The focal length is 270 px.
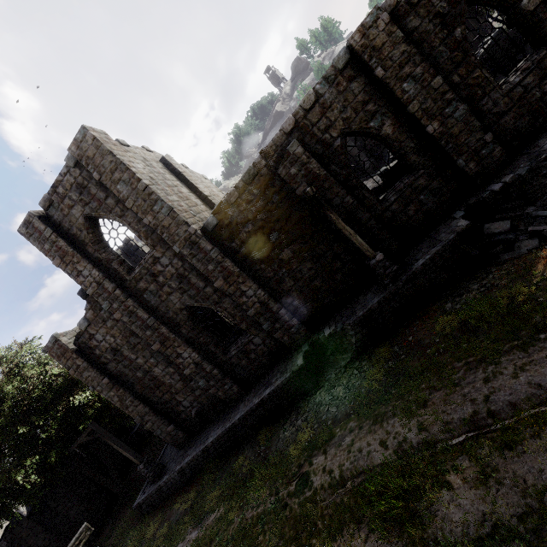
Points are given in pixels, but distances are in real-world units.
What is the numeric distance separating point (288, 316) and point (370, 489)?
6.90 m

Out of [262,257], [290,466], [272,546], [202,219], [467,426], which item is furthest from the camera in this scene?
[202,219]

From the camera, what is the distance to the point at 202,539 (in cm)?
960

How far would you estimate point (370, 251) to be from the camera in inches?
392

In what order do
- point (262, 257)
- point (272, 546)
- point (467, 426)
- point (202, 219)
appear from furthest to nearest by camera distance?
point (202, 219), point (262, 257), point (272, 546), point (467, 426)

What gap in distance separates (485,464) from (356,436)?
335 centimetres

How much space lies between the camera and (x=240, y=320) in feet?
42.5

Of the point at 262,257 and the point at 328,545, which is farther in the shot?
the point at 262,257

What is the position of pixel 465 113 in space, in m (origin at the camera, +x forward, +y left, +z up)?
(9.43, -6.62, 5.53)

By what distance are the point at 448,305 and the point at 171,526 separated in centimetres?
1465

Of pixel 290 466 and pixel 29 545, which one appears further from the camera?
pixel 29 545

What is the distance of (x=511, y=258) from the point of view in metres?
8.52

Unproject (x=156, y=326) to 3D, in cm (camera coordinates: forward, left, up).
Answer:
(1307, 558, -255)

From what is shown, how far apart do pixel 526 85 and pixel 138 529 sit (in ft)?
81.4

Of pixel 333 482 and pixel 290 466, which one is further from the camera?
pixel 290 466

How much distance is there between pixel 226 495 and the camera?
1034 cm

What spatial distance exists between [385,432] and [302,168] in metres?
9.07

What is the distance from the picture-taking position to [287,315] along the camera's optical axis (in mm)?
12312

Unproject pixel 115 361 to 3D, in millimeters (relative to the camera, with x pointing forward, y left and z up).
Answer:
(14359, 8279, -4644)

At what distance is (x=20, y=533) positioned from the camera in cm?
1578

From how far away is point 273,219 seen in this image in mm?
11469

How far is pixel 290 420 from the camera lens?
11.1m

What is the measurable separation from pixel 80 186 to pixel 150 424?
12588mm
